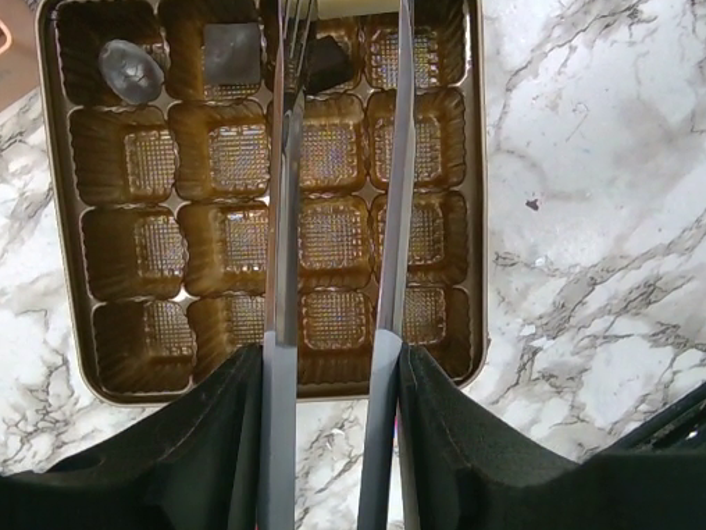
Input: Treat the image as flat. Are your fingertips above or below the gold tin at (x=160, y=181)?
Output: Below.
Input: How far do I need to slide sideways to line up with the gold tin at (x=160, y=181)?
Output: 96 millimetres to the left.
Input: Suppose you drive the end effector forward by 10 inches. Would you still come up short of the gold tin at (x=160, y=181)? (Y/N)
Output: N.
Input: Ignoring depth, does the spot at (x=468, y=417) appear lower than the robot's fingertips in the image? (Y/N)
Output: Y.
